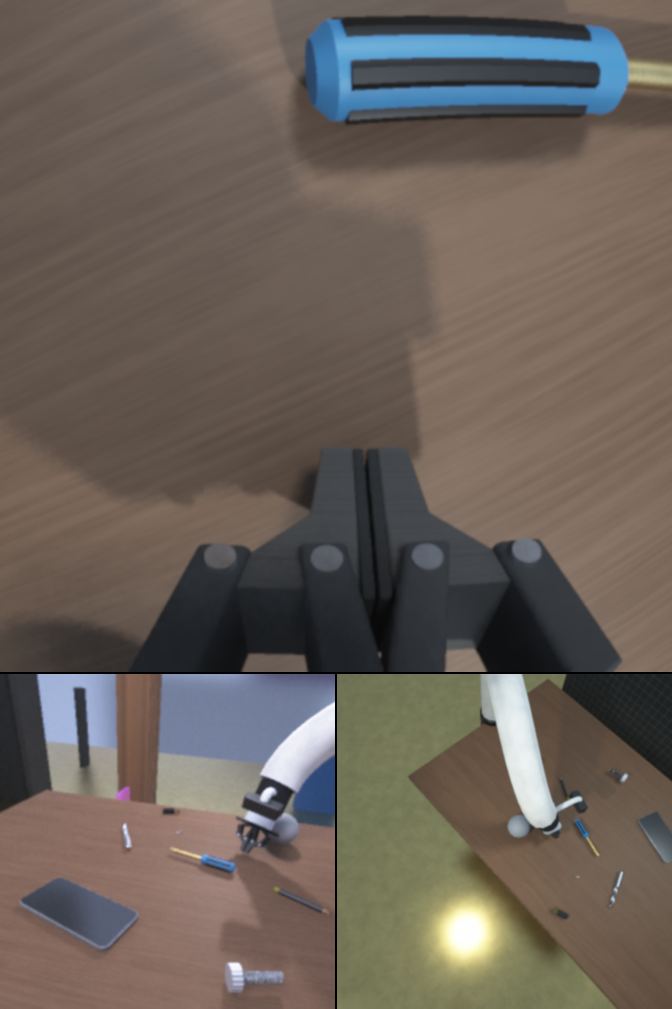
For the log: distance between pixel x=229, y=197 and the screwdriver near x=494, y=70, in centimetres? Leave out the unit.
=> 5
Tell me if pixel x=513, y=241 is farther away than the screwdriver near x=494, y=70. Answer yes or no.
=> yes
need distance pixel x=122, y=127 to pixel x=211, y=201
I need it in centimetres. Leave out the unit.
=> 2
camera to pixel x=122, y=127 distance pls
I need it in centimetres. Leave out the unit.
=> 10
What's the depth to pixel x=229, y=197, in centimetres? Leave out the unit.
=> 11
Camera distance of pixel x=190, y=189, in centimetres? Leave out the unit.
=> 10
